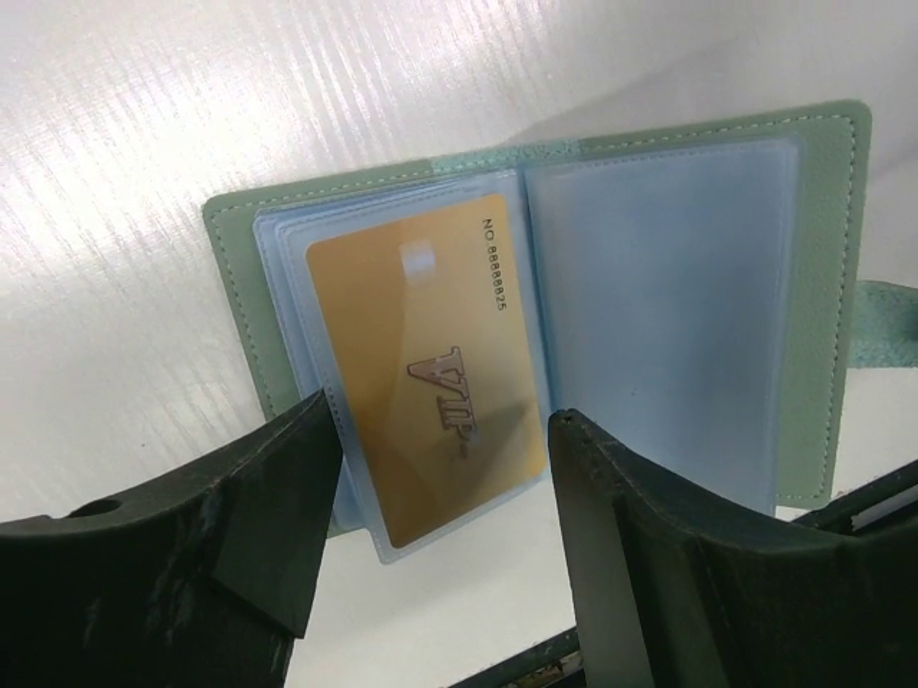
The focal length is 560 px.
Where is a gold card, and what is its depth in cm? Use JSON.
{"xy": [419, 293], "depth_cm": 14.4}
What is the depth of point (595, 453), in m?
0.107
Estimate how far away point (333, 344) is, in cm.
14.1
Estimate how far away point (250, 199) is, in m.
0.141
